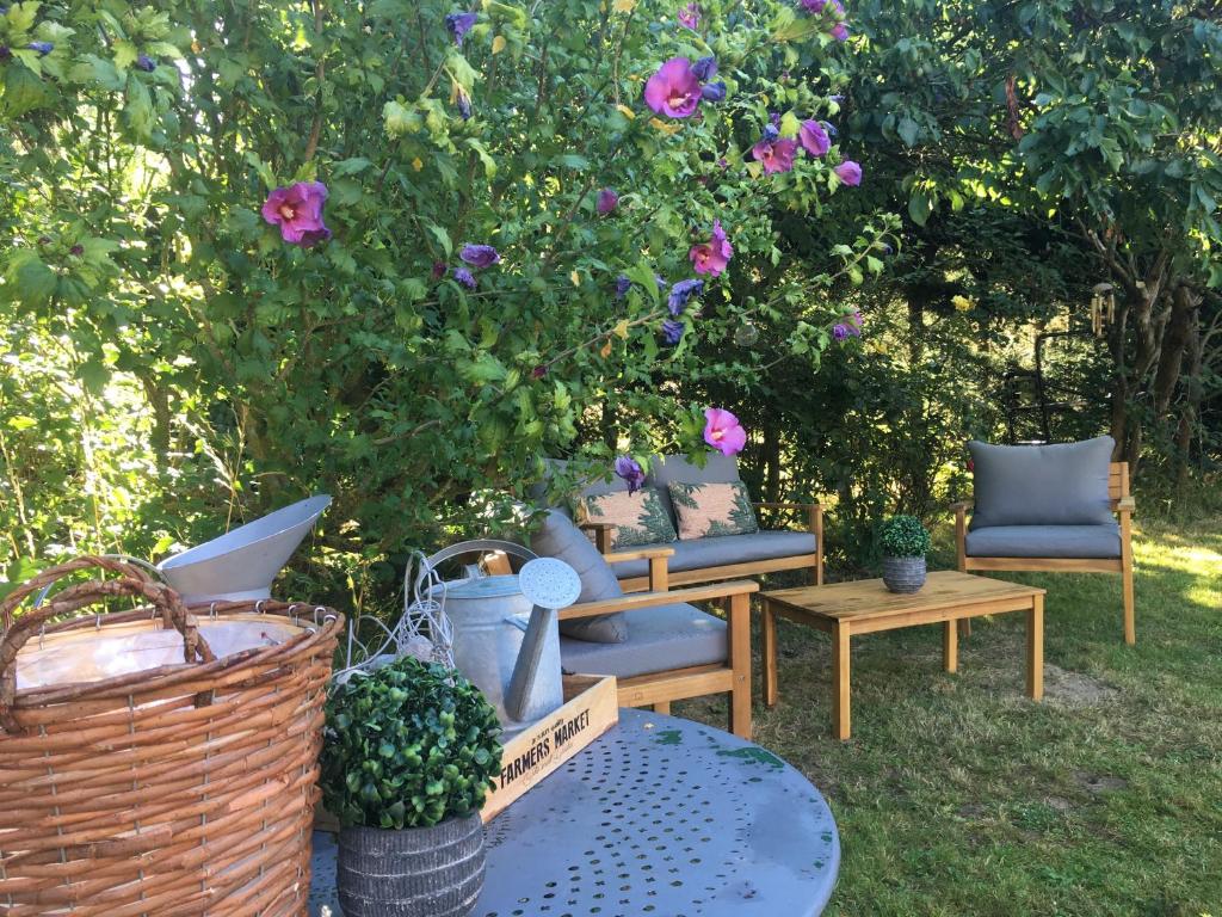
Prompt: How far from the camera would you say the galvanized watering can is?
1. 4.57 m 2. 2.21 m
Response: 2. 2.21 m

